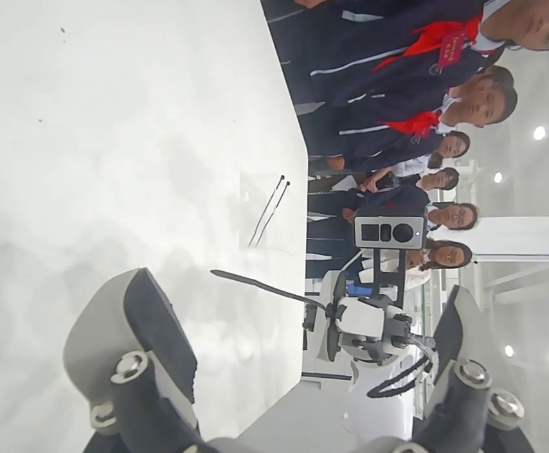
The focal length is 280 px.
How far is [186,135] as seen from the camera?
0.263m

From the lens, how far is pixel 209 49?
0.303 meters

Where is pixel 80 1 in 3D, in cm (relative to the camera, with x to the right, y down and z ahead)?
(-9.7, -11.2, 16.5)

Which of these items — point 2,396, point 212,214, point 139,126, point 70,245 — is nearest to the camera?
point 2,396

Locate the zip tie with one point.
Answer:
(248, 282)

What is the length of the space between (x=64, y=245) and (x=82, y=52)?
100 mm

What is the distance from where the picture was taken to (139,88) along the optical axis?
20.8cm

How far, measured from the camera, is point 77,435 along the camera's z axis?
15.5 centimetres

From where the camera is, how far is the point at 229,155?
0.348 m

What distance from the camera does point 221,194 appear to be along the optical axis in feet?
1.085

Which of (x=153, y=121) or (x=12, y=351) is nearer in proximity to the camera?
(x=12, y=351)

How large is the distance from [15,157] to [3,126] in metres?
0.012

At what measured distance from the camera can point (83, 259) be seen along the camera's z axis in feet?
0.539

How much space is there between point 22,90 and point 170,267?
0.139m

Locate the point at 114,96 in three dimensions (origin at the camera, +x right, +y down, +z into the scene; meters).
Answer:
(-0.093, -0.075, 0.186)

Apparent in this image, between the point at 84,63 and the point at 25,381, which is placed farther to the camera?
the point at 84,63

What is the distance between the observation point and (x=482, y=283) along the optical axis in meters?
3.472

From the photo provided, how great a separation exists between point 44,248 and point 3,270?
0.061ft
